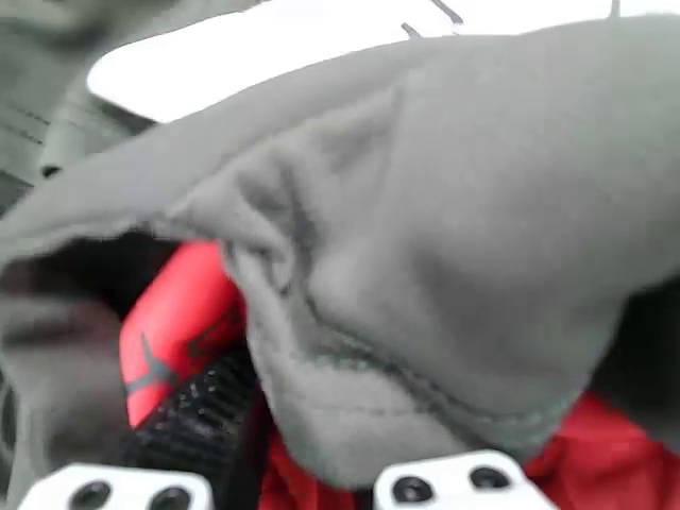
Along the camera's viewing axis, the spot at (125, 126) is 15.3 centimeters out.
As far as I can tell, the spot at (278, 50) is 15.6 centimeters from the camera.
The range from the camera to the spot at (431, 475) is 7.3 centimeters.
